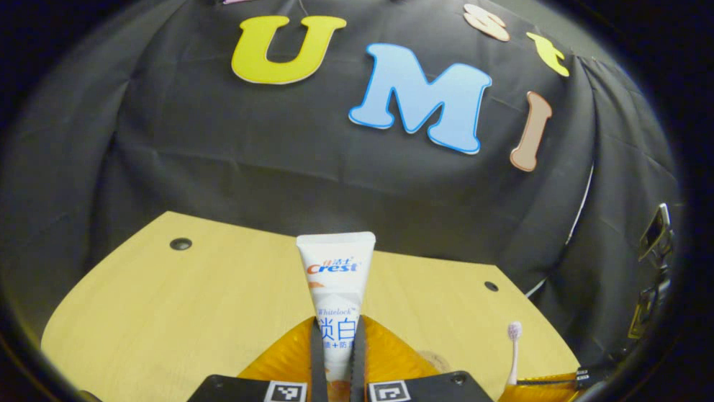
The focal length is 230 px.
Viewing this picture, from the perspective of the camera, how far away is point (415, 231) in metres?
0.761

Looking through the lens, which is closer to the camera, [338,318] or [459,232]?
[338,318]

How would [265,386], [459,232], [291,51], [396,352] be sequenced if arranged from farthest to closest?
[459,232] → [291,51] → [396,352] → [265,386]

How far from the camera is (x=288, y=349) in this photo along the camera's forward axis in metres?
0.090

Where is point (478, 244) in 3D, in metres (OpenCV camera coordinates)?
(0.463, 0.174, 0.772)

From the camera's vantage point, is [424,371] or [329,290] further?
[329,290]

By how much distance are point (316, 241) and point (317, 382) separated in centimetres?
7.6

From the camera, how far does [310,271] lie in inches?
4.26

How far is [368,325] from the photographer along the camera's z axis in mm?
120

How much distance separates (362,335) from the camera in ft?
0.355

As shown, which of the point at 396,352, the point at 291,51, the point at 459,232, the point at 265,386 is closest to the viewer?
the point at 265,386

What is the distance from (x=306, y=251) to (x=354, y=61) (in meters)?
0.659

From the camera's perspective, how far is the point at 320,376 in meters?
0.070

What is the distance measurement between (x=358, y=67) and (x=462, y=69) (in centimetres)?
31.3

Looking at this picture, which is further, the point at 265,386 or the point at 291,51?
the point at 291,51

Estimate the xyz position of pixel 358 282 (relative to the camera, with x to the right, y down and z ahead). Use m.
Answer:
(0.001, 0.047, 0.111)

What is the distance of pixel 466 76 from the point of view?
546 mm

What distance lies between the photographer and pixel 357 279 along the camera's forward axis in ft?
0.362

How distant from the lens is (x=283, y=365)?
75 mm

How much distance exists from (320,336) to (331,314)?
0.68 inches

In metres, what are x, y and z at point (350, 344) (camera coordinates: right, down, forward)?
(-0.002, 0.091, 0.106)

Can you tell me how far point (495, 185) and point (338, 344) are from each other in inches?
30.38
